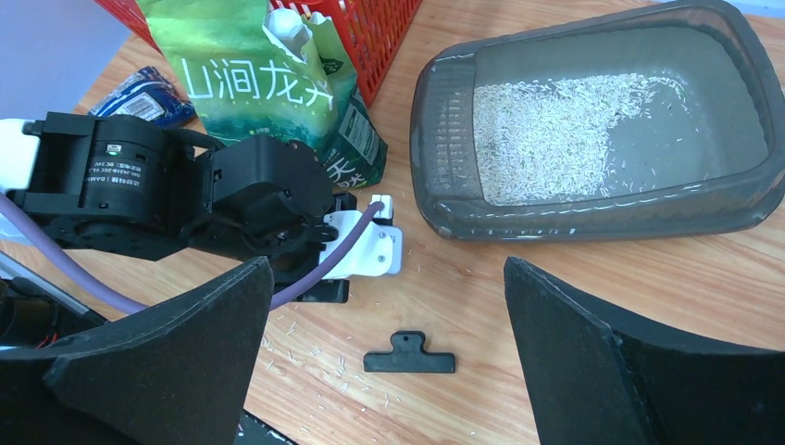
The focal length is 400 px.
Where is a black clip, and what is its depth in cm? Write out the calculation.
Pixel: (407, 359)
Opposite edges: (409, 372), (410, 331)
Size in the image = sqrt((410 - 409)^2 + (372 - 331)^2) = 41 px
Physical size ≈ 4.4 cm
Depth = focal length * physical size / size in the image = 400 * 4.4 / 41 = 42.9 cm
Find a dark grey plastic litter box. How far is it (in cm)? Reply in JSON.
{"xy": [685, 127], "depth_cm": 46.5}
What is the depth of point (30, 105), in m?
0.700
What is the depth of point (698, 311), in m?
0.403
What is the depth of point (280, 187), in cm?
24.7
